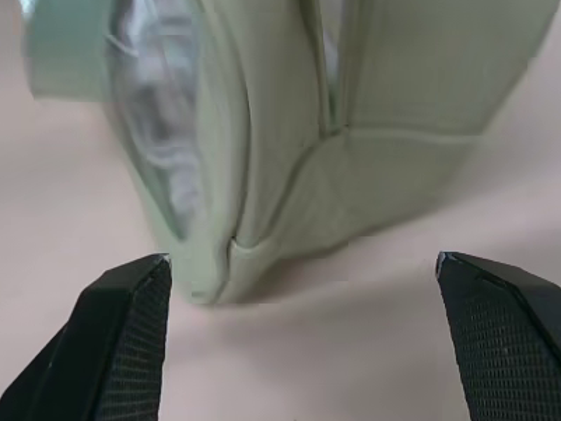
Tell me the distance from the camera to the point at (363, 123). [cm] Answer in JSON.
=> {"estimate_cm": 13.8}
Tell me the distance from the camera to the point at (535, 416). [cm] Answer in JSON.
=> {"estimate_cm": 7.1}
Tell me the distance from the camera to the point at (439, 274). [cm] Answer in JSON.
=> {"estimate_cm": 11.2}
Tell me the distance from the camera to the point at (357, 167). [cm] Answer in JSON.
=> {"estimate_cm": 15.8}
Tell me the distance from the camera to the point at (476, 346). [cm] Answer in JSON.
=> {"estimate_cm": 9.0}
